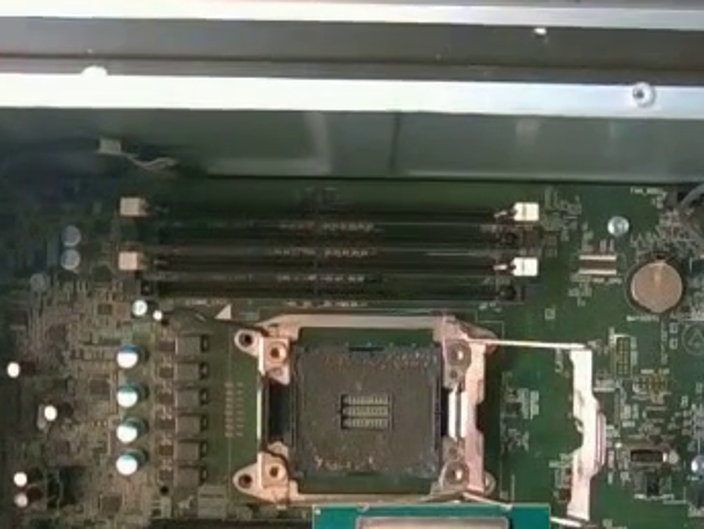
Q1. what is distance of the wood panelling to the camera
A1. not in frame

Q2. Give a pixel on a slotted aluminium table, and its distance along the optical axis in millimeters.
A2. can't see any slotted aluminium table

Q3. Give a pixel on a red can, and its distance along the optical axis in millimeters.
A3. red can not visible

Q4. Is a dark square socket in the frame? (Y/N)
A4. Y

